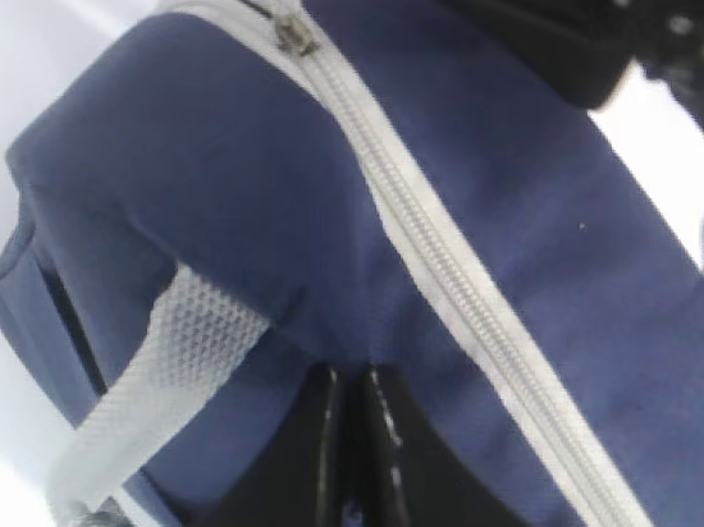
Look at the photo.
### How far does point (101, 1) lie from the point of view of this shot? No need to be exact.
33 cm

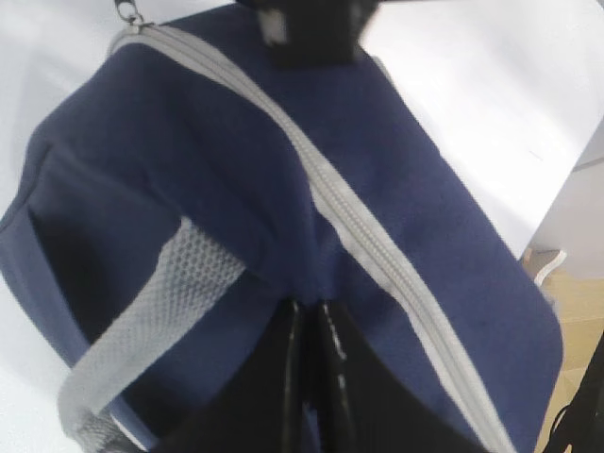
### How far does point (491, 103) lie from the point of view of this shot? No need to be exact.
51 cm

